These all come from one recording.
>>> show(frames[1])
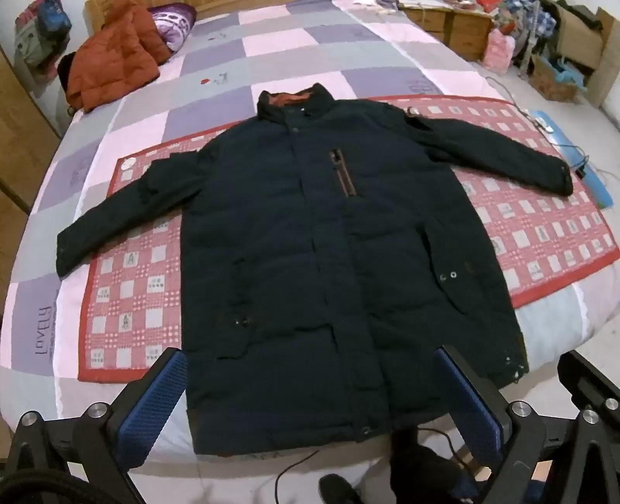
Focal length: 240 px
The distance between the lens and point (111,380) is 33.1cm.
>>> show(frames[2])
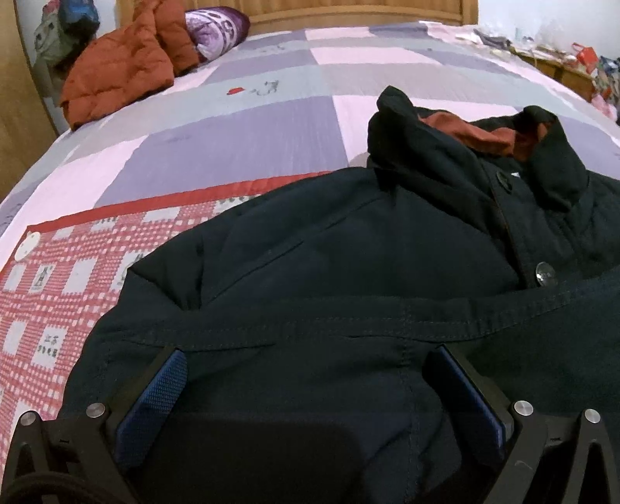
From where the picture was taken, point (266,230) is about 13.6cm away.
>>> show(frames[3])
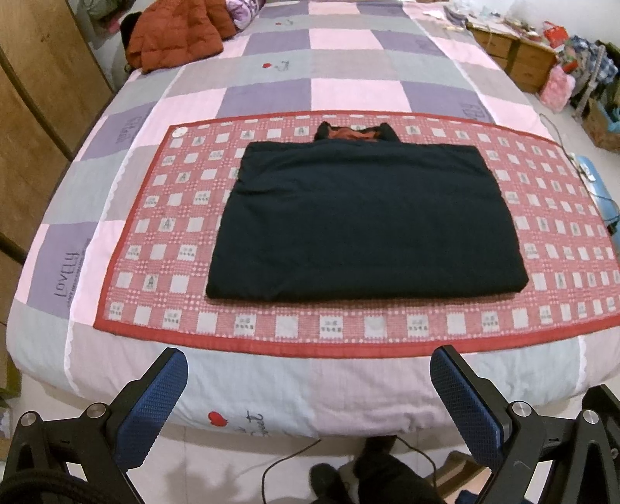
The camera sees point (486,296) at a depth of 38.6cm.
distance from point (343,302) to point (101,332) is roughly 54.8cm
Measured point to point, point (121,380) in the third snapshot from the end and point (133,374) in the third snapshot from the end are 4.0cm apart.
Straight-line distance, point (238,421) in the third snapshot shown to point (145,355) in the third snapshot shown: 22.8cm.
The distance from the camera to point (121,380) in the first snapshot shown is 33.4cm.
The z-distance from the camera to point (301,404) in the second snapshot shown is 8.3cm.
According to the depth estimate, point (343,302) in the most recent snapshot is 41.8cm from the camera.
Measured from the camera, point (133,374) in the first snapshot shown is 34.2cm away.
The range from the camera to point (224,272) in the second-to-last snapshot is 12.7cm.
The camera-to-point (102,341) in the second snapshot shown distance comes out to 10.2cm.
